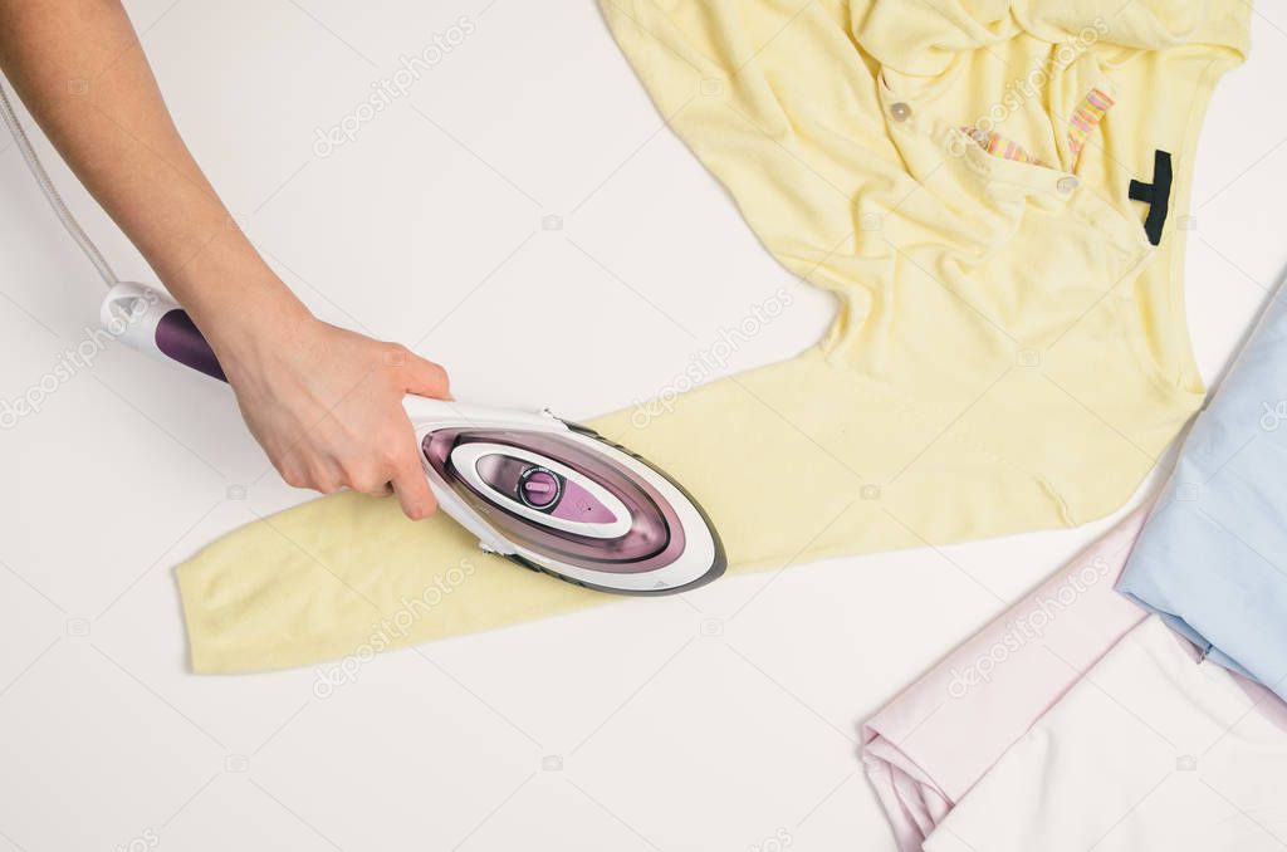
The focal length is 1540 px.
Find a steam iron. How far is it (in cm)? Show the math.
Location: (507, 479)
Endpoints: (106, 299), (724, 567)
Size in the image = sqrt((724 - 106)^2 + (567 - 299)^2) = 674 px
Physical size: about 31.0 cm
Depth = focal length * physical size / size in the image = 1540 * 31.0 / 674 = 70.8 cm
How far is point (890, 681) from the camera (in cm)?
78.2
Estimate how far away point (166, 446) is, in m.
0.795
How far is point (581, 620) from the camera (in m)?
0.782
